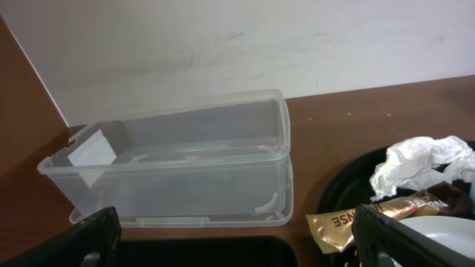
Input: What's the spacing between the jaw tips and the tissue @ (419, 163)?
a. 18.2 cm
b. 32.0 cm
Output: b. 32.0 cm
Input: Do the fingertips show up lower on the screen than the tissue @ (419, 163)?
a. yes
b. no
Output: a. yes
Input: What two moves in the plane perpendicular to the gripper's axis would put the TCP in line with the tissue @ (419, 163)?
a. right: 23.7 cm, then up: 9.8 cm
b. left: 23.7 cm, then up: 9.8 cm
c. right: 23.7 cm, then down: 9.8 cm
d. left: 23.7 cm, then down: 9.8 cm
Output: c. right: 23.7 cm, then down: 9.8 cm
